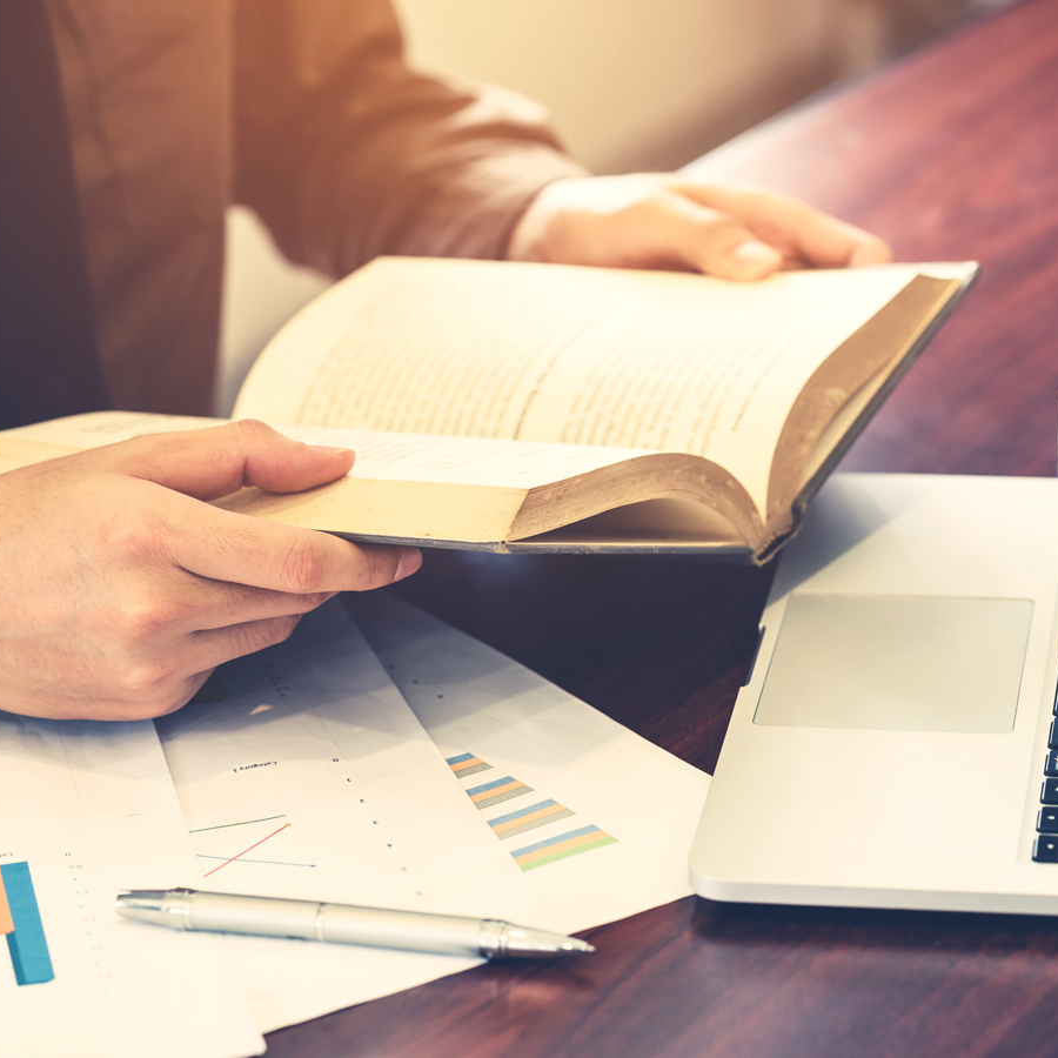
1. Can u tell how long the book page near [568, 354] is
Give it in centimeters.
It comes to about 22.8 centimeters.
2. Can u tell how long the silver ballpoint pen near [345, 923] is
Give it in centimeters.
It comes to about 12.3 centimeters.
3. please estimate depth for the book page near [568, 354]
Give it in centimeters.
Depth: 74.9 centimeters.
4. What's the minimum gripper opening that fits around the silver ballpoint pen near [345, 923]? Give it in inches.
0.4 inches or so.
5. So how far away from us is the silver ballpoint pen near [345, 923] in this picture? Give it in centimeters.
I'd say 57.9 centimeters.
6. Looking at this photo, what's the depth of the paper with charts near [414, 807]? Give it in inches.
It's 24.7 inches away.
